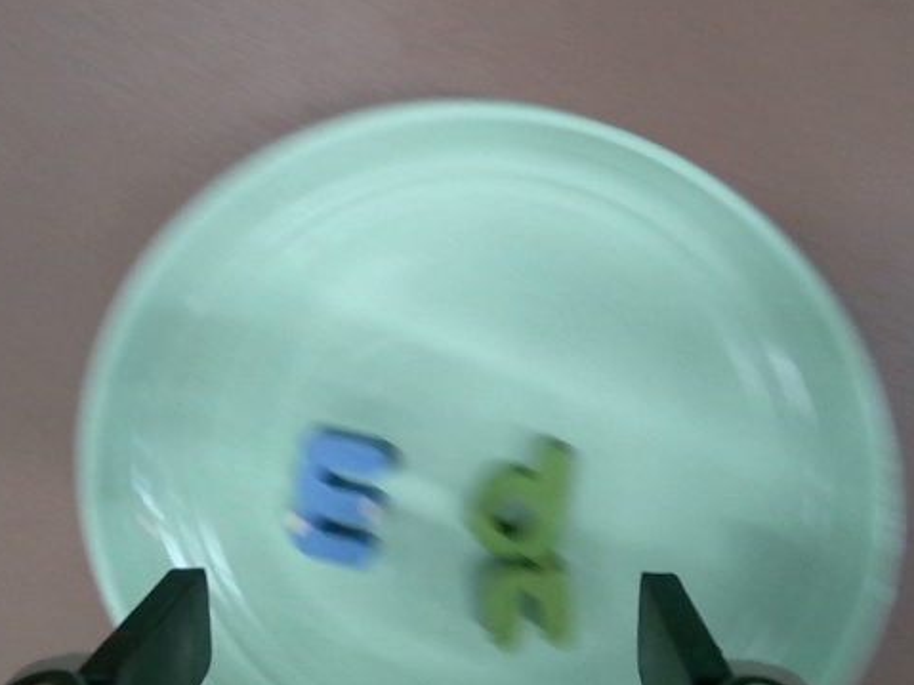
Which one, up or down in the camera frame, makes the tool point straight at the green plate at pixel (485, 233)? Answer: Up.
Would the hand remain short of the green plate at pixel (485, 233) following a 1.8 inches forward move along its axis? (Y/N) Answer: N.
